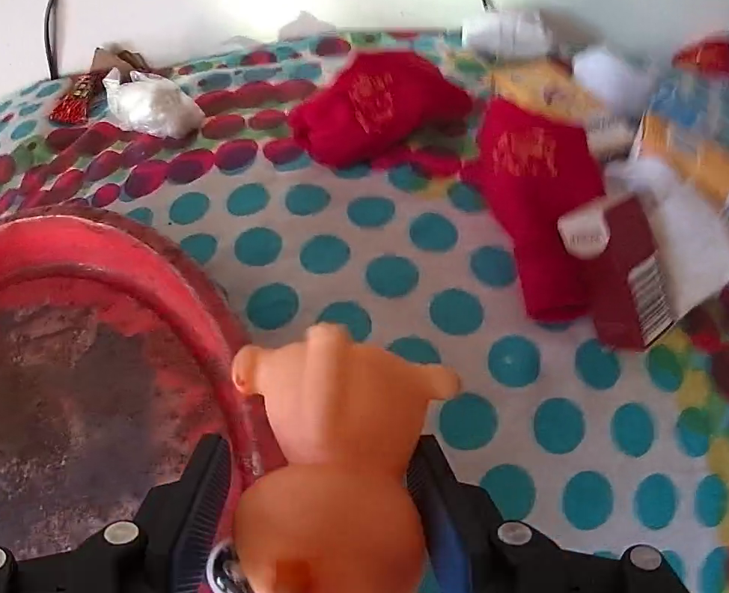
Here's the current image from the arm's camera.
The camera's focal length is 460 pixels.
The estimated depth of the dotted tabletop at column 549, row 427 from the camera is 0.177 m.
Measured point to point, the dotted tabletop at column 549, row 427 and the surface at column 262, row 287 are 0.146 m apart.
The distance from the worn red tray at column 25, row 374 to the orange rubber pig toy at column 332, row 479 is 0.204 m.
